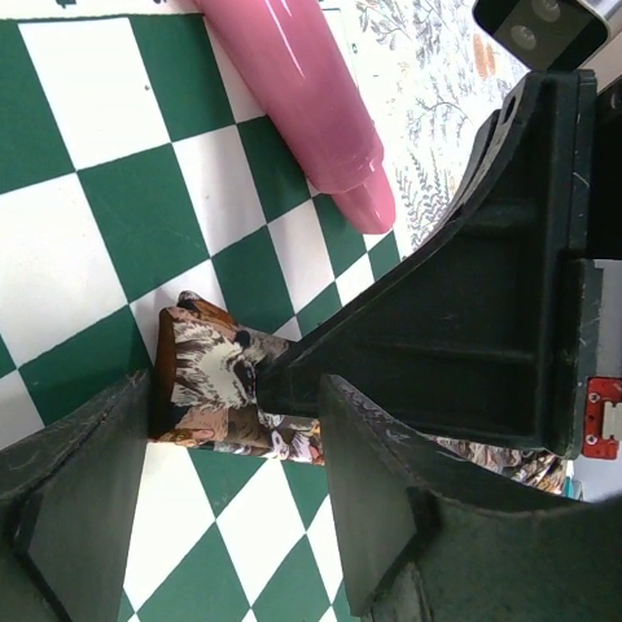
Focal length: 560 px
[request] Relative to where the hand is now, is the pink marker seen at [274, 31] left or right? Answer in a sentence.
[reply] For alignment with the pink marker seen at [274, 31], the direction of travel is right.
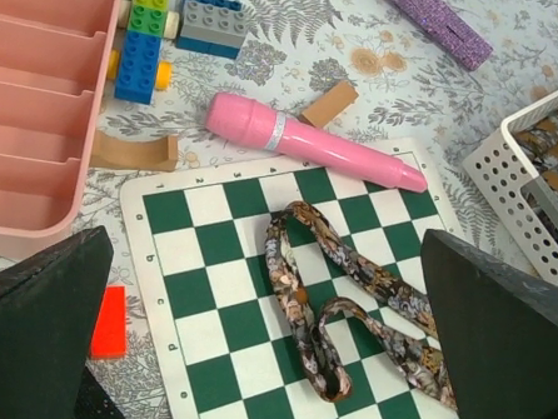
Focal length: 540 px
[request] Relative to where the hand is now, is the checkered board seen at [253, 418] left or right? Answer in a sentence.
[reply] For alignment with the checkered board seen at [253, 418], the direction of travel is left.
